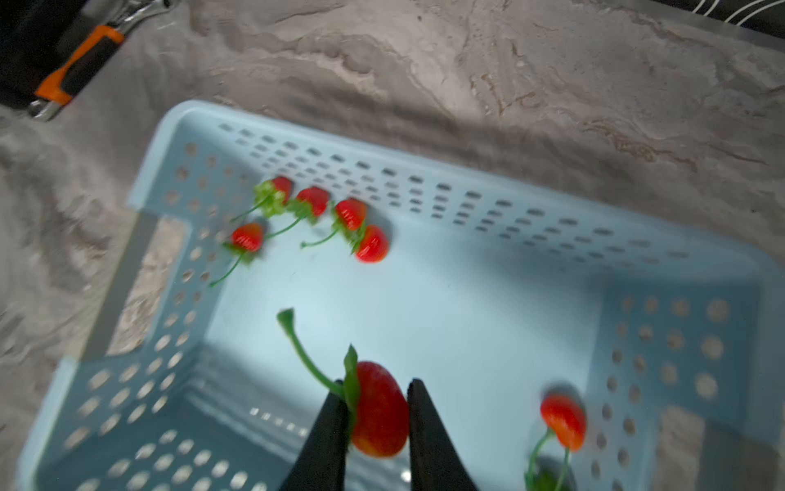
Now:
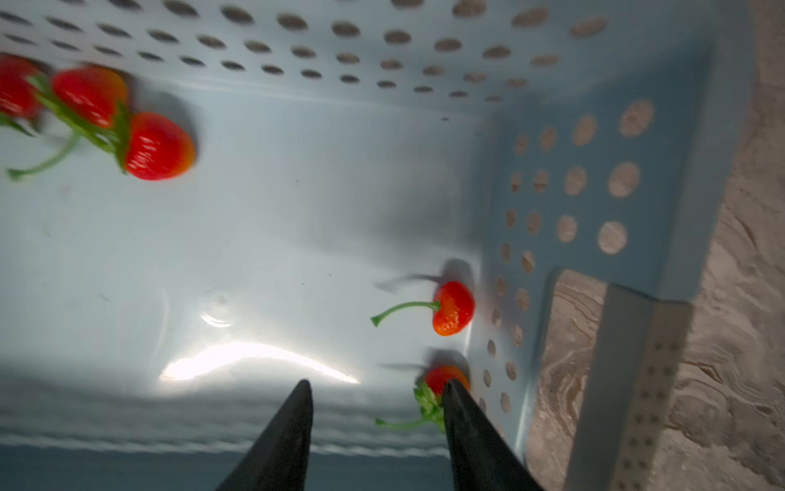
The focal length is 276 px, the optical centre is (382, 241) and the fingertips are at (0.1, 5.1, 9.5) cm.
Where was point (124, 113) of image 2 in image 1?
[364, 225]
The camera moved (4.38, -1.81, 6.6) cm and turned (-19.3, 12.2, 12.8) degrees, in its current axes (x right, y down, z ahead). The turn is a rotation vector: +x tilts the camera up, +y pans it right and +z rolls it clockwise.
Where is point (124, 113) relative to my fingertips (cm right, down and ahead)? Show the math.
Same point in image 1: (364, 225)
Lens distortion: small
Corrected for the turn = (364, 225) rotated by (19.3, -12.2, -12.8) degrees = (284, 136)
Parallax in x = 284 - 124 = 160 px
Pixels from centre = 284 - 382 = -98 px
Depth = (focal length × move right - pixels from centre × move ahead) / parallax = (276 × 4.38 - (-98) × 6.6) / 160 = (1208.88 - (-646.8)) / 160 = 1855.68 / 160 = 11.6 cm
Right of the camera ≈ -10.9 cm
Down from the camera ≈ -5.0 cm
From the fingertips = (right, down, depth) - fingertips = (-10.9, -5.0, 11.6) - (0.1, 5.1, 9.5) = (-11.0, -10.1, 2.1) cm
Between the fingers? no
